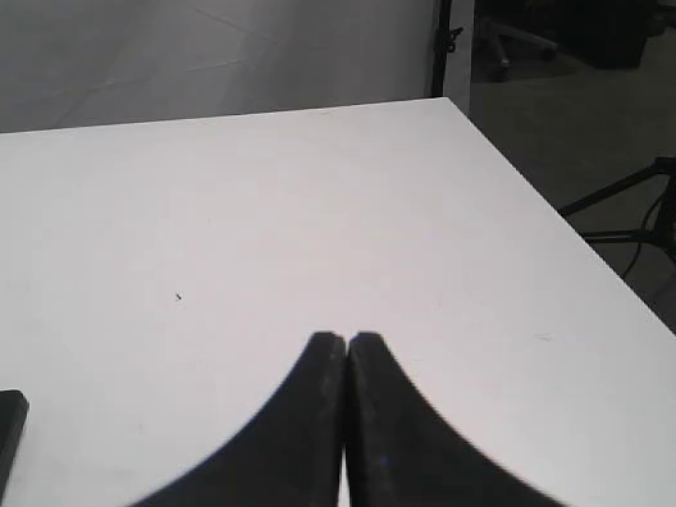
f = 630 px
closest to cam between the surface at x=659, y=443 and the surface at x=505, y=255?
surface at x=659, y=443
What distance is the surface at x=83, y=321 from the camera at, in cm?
39.5
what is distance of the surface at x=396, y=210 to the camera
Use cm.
50.4
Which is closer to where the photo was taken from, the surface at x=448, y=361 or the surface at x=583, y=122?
surface at x=448, y=361
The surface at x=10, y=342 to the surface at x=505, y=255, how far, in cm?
32.6
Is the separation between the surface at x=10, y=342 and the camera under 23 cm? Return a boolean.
False
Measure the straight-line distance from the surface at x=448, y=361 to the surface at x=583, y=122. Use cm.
246.0
